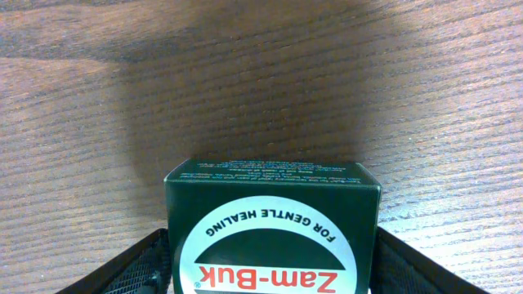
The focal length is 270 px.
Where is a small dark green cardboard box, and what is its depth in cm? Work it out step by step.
Pixel: (273, 219)
Edge pixels: (168, 226), (376, 226)
Apparent size = 376 - 168 = 208 px
True size ≈ 5.9 cm
Distance = focal length * true size / apparent size = 270 * 5.9 / 208 = 7.7 cm
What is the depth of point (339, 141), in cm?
9.7
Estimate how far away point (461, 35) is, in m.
0.087
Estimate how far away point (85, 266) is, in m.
0.115
